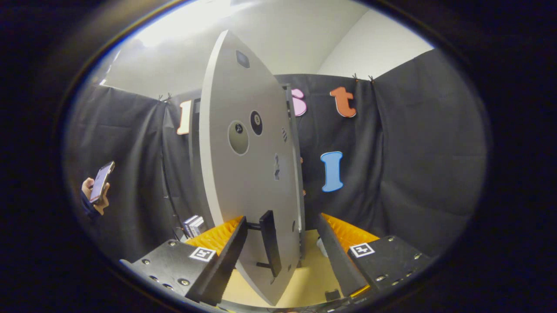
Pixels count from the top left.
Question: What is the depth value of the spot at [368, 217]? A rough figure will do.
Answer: Looks like 99 cm.

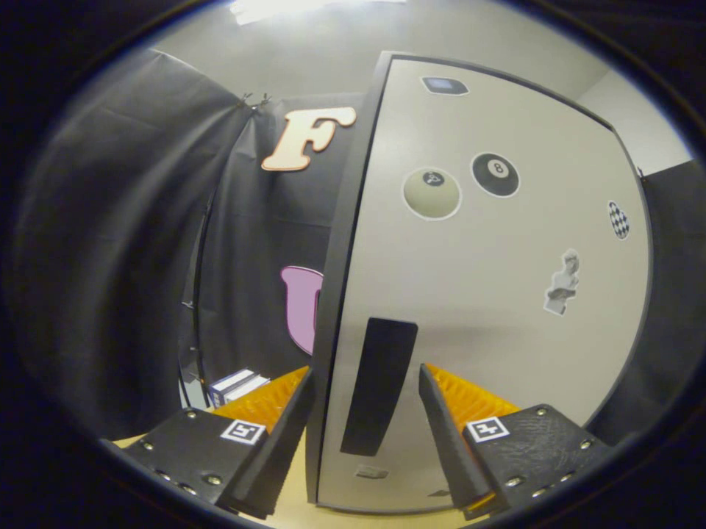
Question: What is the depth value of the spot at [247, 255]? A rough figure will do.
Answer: Looks like 65 cm.

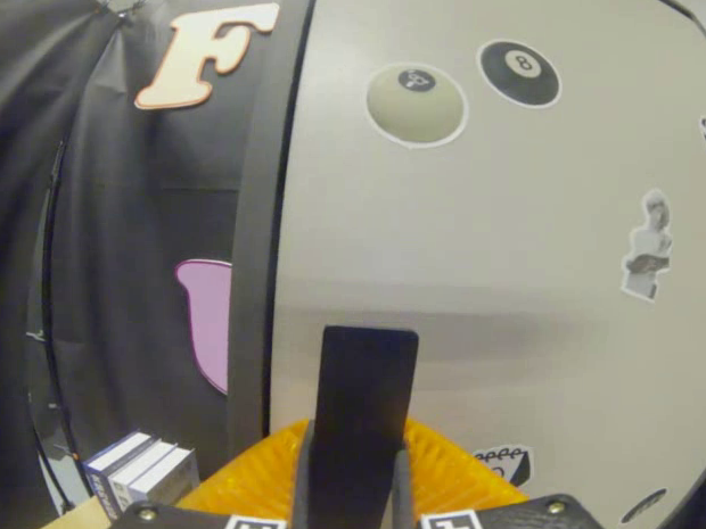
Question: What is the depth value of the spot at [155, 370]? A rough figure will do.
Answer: Looks like 56 cm.

